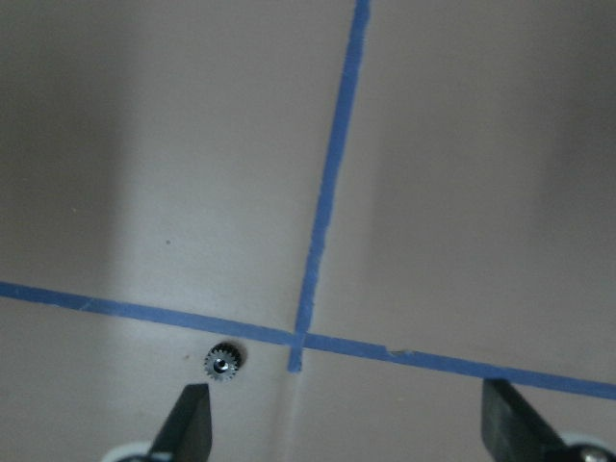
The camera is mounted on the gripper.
<question>If the hand keeps moving straight where it points, how far until the fingertips are level with the toothed twin gear, in inches? Just the number.</question>
<answer>4.6</answer>
<question>what's the side-to-side gap from the fingers to the toothed twin gear
Use inches. Just the number. Count left as positive.</question>
<answer>+2.6</answer>
